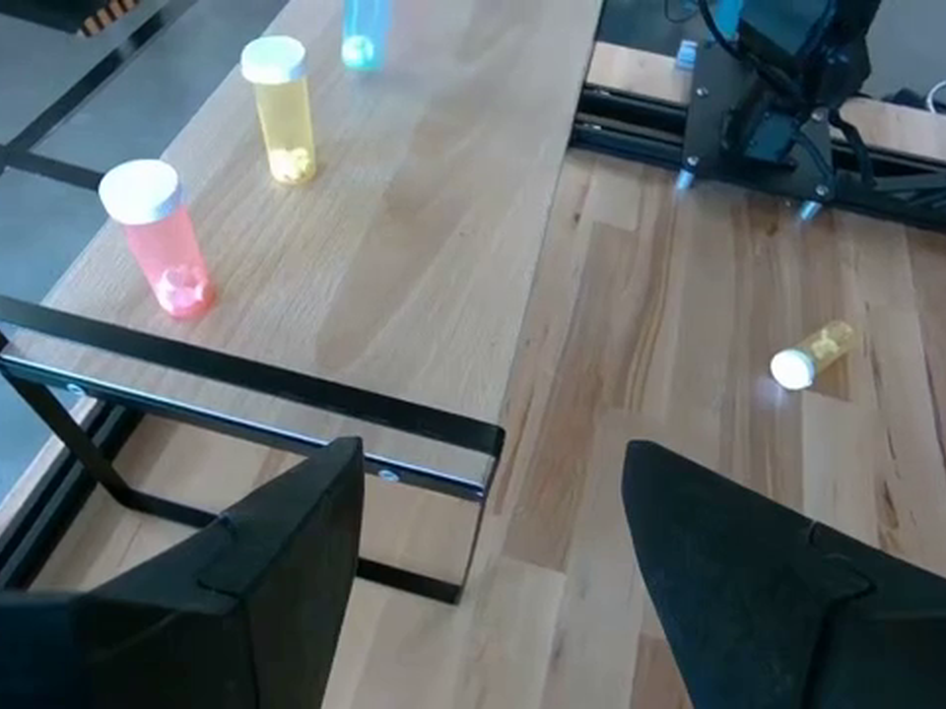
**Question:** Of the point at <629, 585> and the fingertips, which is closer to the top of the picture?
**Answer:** the fingertips

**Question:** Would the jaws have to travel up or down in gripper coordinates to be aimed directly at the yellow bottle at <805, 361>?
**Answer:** down

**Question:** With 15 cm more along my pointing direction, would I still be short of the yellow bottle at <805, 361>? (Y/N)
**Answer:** Y

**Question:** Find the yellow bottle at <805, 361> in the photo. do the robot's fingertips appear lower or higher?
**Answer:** lower

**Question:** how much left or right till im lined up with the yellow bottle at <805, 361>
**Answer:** right 22.9 cm

